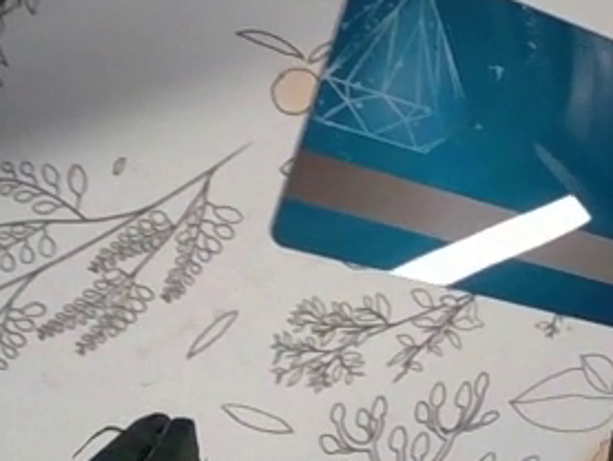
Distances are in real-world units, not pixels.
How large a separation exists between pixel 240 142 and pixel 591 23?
71 millimetres

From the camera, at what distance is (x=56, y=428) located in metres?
0.17

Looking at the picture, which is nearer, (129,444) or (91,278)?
(129,444)

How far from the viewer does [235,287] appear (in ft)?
0.55

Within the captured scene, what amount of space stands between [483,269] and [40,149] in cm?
8.3

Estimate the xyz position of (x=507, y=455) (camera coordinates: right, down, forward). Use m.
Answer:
(0.041, 0.044, 0.194)

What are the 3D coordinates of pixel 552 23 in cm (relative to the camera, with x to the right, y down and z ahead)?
(4.6, -3.8, 17.2)

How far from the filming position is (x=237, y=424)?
17.5cm

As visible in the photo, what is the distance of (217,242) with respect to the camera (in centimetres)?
16.5

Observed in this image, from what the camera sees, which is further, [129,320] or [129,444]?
[129,320]

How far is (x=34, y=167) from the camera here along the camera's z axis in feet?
0.50

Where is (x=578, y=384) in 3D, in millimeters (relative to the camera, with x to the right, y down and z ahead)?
(56, 31, 195)

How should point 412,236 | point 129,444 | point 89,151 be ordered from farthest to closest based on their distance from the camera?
1. point 412,236
2. point 89,151
3. point 129,444

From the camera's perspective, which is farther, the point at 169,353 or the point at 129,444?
the point at 169,353

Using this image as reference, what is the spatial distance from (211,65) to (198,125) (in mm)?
10

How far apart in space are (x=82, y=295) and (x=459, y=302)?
6.8 cm

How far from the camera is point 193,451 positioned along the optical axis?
0.10 meters

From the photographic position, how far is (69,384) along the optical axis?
163mm

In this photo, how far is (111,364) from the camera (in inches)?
6.49

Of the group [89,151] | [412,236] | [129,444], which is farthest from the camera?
[412,236]

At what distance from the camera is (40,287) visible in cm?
15.8

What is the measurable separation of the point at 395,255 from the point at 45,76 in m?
0.07

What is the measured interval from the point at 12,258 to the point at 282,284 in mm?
45
